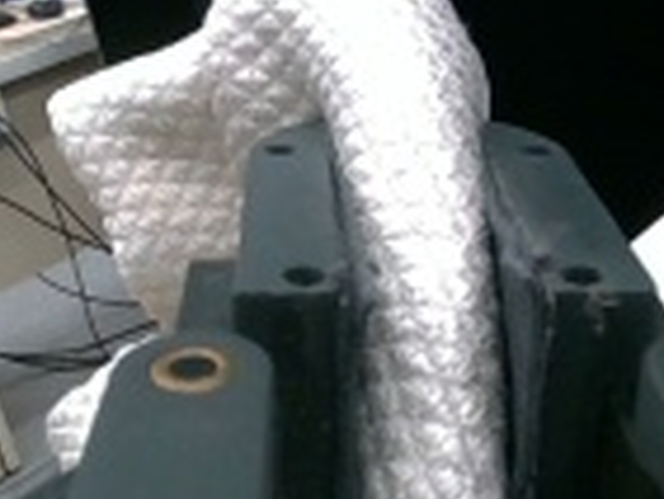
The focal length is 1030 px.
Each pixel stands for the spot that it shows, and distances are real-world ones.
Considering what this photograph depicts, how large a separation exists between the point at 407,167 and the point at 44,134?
1733mm

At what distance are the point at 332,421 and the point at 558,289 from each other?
0.066 ft

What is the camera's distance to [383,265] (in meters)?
0.092

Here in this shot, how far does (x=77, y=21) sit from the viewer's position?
176.6 cm

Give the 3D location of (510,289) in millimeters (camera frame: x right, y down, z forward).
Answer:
(15, 3, 89)

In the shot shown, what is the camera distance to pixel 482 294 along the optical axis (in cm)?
9.2

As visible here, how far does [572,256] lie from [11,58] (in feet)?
5.599

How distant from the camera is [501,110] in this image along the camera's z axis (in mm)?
1327

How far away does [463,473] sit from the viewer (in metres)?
0.086

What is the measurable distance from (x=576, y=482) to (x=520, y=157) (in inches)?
1.30

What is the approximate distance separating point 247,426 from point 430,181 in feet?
0.123

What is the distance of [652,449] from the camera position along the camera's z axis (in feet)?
0.236

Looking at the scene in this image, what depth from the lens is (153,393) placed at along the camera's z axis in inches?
2.69

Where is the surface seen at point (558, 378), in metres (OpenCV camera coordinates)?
(0.018, 0.010, 0.082)

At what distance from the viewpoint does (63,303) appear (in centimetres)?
239.4

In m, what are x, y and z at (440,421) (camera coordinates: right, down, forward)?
(0.009, 0.014, 0.087)

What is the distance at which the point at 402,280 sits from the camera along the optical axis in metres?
0.091
